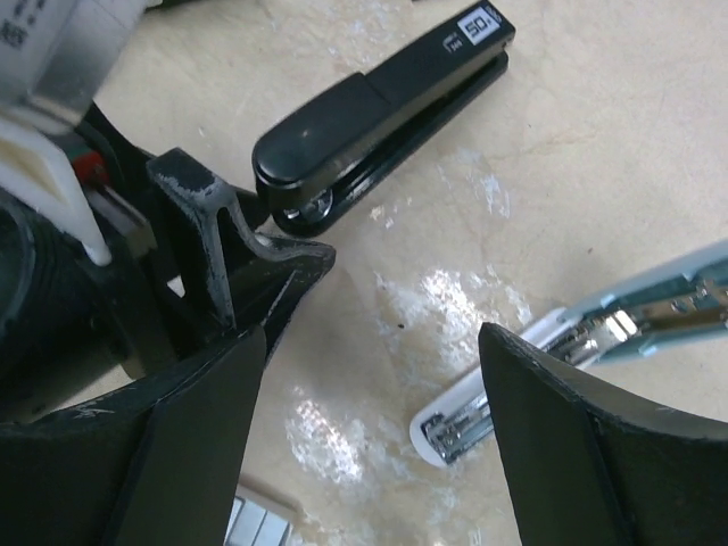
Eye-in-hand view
- In the direction the gripper is pointing, how far off is the black stapler at (x=381, y=101)?
- 9.9 centimetres
- side-to-side offset of the black stapler at (x=381, y=101) from fingertips
- Right 0.5 centimetres
